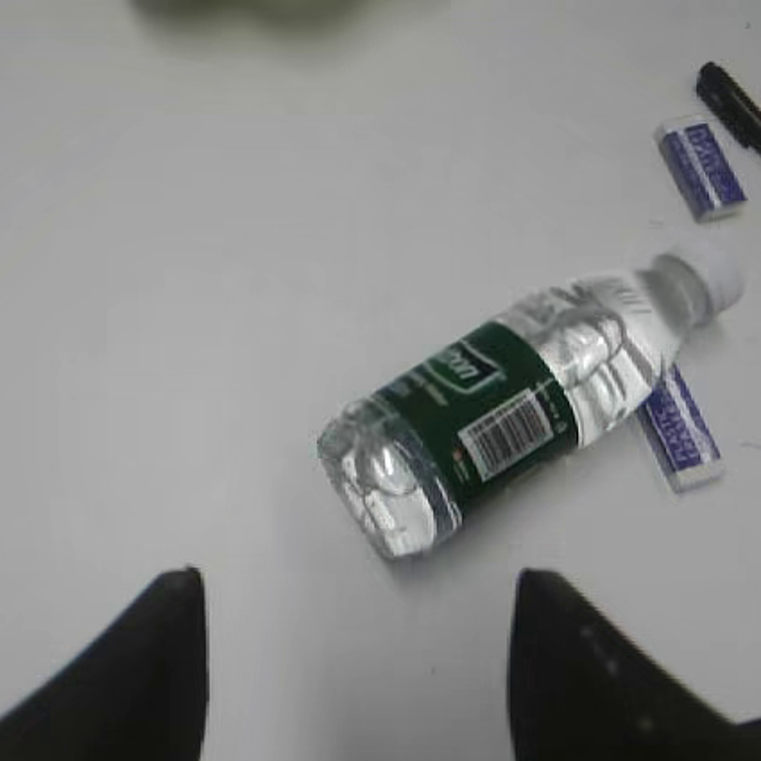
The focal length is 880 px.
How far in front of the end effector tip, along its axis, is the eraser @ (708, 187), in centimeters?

29.2

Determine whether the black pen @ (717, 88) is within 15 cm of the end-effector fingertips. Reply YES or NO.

NO

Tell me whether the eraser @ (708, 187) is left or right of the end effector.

right

